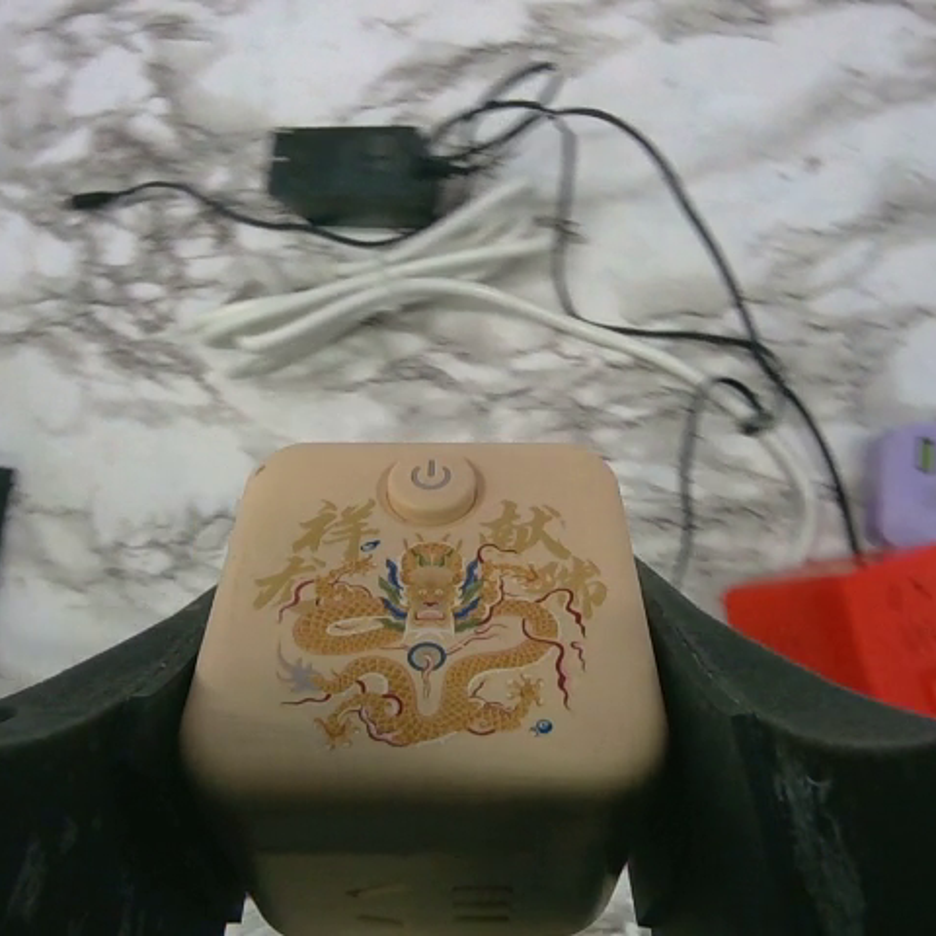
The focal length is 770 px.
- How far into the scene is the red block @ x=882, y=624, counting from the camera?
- approx. 9.8 inches
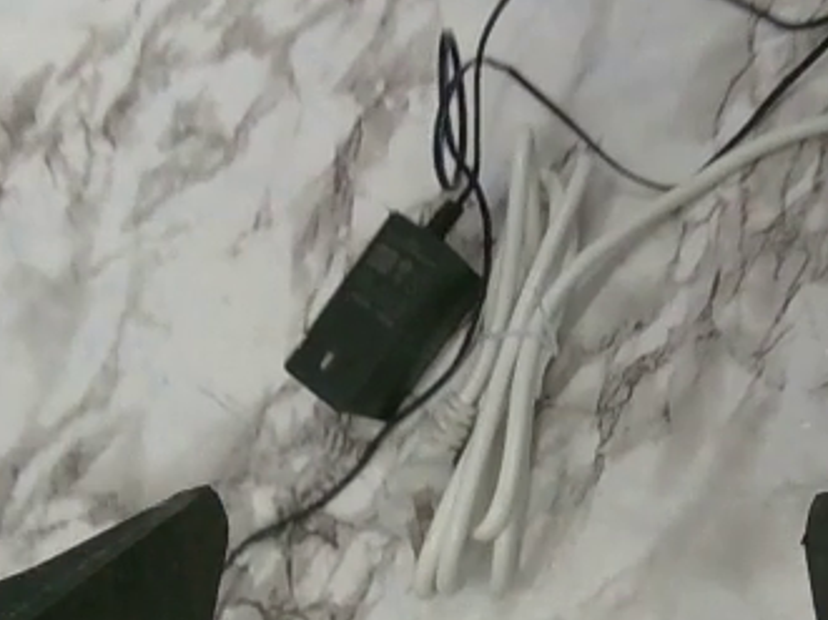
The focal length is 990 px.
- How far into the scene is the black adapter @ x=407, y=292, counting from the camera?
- approx. 14.3 inches
